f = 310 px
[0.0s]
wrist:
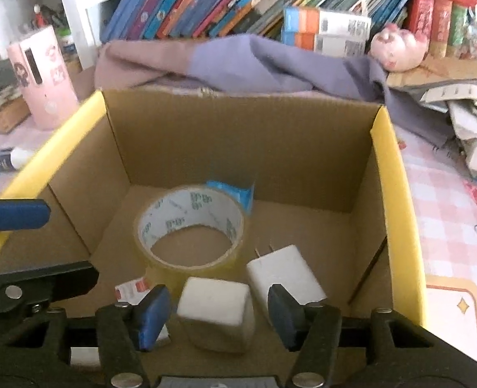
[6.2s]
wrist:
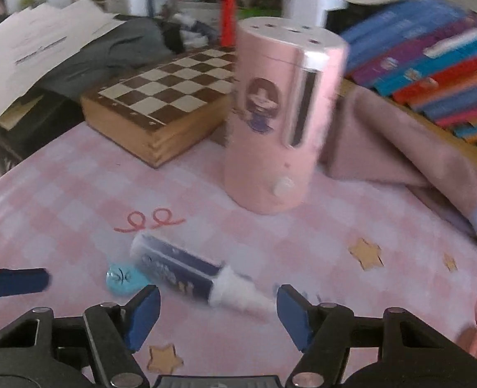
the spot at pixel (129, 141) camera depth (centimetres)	32.1
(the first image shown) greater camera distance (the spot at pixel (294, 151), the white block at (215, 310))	spot at pixel (294, 151)
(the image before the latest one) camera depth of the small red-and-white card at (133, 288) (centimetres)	22.0
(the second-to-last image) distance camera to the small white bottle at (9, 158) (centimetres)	34.6
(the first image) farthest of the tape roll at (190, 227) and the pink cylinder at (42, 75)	pink cylinder
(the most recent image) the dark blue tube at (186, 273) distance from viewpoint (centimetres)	20.7
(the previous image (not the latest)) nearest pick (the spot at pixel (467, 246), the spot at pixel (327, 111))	spot at pixel (327, 111)
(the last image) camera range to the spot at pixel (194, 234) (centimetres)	26.8
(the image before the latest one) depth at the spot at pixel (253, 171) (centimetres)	27.2
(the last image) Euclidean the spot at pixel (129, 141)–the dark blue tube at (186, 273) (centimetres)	18.1
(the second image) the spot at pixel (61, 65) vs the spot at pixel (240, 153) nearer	spot at pixel (240, 153)
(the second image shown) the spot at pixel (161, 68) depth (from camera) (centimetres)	39.9
